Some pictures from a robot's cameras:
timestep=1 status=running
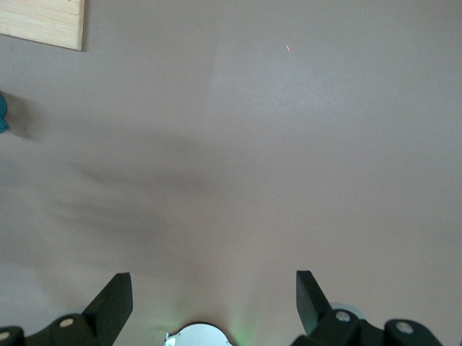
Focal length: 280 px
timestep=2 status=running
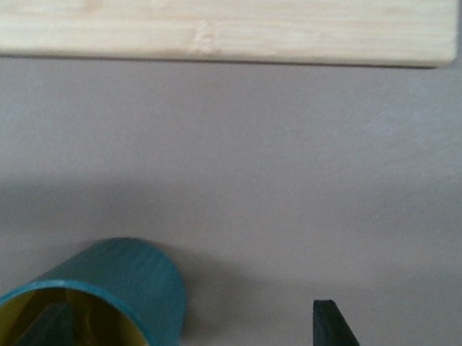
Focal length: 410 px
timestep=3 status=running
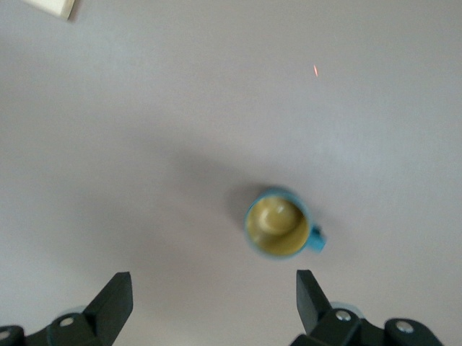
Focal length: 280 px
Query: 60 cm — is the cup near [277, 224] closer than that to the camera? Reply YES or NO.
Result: YES
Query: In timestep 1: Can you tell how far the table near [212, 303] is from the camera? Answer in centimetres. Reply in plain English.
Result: About 71.1 cm from the camera.
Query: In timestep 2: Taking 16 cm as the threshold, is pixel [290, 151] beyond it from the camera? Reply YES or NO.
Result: YES
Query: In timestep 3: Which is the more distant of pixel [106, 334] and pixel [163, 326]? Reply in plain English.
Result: Pixel [163, 326] is further away.
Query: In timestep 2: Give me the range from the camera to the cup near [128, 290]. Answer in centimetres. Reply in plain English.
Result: The camera is 17.3 cm from the cup near [128, 290].
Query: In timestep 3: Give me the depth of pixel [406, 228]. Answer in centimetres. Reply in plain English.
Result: It's 40.1 cm away.
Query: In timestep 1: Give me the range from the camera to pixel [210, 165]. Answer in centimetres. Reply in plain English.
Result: Around 62.6 cm.
